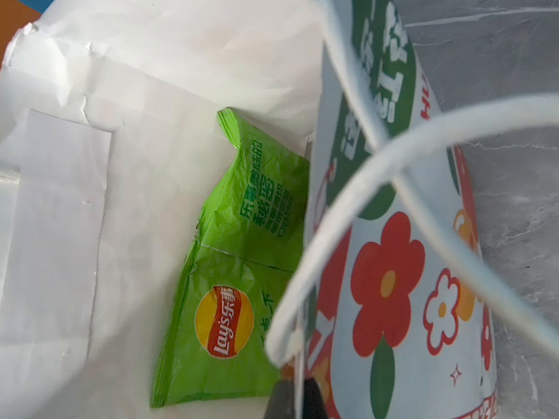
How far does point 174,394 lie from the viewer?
0.214m

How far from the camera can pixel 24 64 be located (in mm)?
174

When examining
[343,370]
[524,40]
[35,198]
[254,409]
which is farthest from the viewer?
[524,40]

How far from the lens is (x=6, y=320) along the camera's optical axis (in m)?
0.176

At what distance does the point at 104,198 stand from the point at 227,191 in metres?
0.067

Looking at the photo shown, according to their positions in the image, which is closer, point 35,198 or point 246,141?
point 35,198

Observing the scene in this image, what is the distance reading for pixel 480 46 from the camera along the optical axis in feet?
1.051

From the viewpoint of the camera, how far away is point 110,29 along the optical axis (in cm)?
17.4

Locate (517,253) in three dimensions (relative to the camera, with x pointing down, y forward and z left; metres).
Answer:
(0.030, 0.285, -0.178)

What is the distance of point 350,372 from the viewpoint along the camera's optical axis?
0.109 m

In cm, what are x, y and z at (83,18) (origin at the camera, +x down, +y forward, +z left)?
(-7.9, 16.7, 8.5)

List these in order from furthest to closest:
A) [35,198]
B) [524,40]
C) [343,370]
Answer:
[524,40] > [35,198] > [343,370]

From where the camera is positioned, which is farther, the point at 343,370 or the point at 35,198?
the point at 35,198

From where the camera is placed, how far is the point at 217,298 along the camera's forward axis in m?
0.235

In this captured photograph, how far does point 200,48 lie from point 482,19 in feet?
0.884

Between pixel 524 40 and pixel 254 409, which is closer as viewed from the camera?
pixel 254 409

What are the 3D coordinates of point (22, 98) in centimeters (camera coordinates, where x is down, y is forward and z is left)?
(-4.8, 17.9, 11.7)

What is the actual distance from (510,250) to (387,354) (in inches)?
8.47

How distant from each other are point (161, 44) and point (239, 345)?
0.538 ft

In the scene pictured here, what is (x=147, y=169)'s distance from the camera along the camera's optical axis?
0.722ft

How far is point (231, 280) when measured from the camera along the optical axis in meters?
0.242

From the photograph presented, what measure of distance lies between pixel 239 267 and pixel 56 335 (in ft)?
0.325

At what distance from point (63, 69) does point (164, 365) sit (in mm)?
148
